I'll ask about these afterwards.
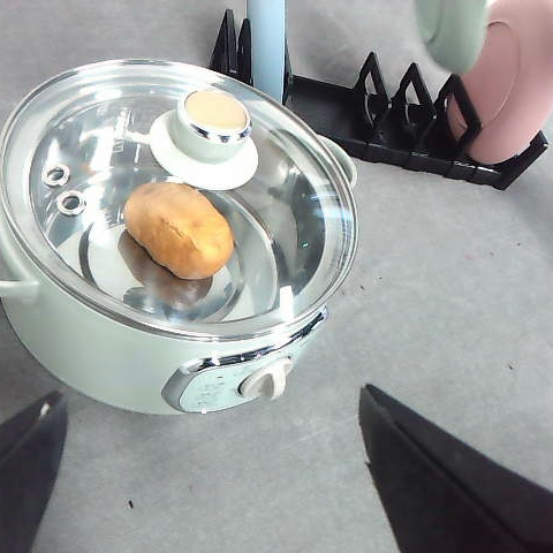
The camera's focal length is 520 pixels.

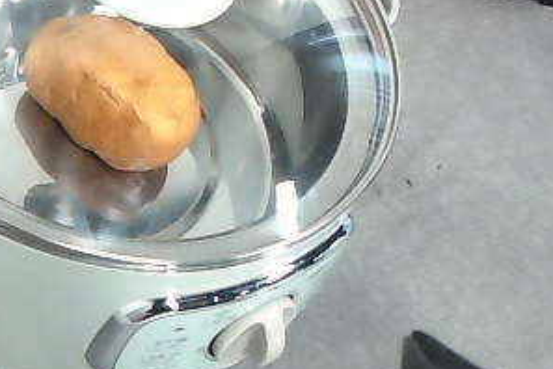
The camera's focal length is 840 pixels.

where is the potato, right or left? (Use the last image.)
left

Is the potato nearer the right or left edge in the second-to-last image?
left

